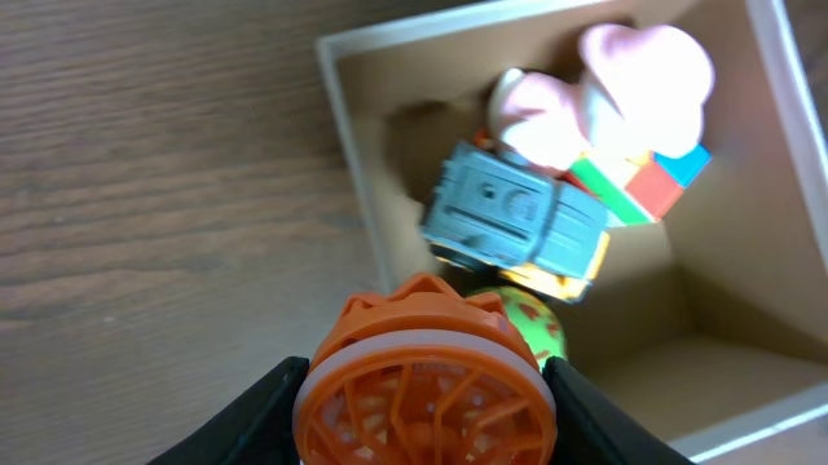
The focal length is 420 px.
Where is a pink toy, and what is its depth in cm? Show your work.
Pixel: (628, 114)
Endpoints: (592, 27), (608, 154)
Apparent size = sqrt((608 - 592)**2 + (154 - 27)**2) = 128 px
True size ~ 5.6 cm
Depth = focal length * true size / apparent size = 420 * 5.6 / 128 = 18.4 cm
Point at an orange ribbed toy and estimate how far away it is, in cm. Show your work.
Pixel: (423, 393)
Endpoints: (311, 369), (537, 369)
Apparent size = 537 - 311 = 226 px
True size ~ 4.2 cm
Depth = focal length * true size / apparent size = 420 * 4.2 / 226 = 7.8 cm
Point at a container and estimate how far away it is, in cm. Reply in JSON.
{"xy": [696, 324], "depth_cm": 26.0}
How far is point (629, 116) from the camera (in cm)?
16.9
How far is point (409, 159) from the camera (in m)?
0.25
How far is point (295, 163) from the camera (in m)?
0.24
